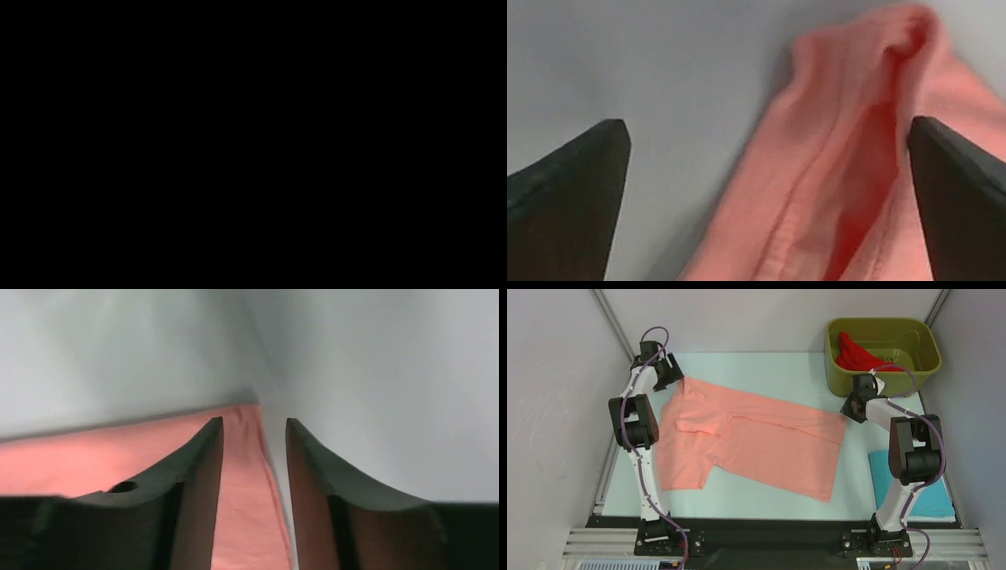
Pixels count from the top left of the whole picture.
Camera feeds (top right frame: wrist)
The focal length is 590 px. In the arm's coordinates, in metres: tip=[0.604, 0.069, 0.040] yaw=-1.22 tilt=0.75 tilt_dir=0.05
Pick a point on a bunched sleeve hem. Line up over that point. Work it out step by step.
Bunched sleeve hem: pixel (867, 194)
Going straight down, the gripper lands at: (746, 111)
Offset right in the picture ≈ 0.033 m
Offset up in the picture ≈ -0.025 m
Picture right, in the arm's axes = (cos(yaw), sin(yaw)) = (cos(-1.22), sin(-1.22)) = (0.344, -0.939)
Picture up, in the arm's axes = (-sin(yaw), cos(yaw)) = (0.939, 0.344)
Move = offset right × picture right + offset up × picture up = 0.033 × (0.344, -0.939) + (-0.025) × (0.939, 0.344) = (-0.012, -0.040) m
New position = tip + move = (0.604, 0.069) + (-0.012, -0.040) = (0.592, 0.029) m
Length of the move = √((-0.012)² + (-0.040)²) = 0.042 m
Lined up to begin with (within 0.02 m)? 0.042 ≥ 0.02, so no
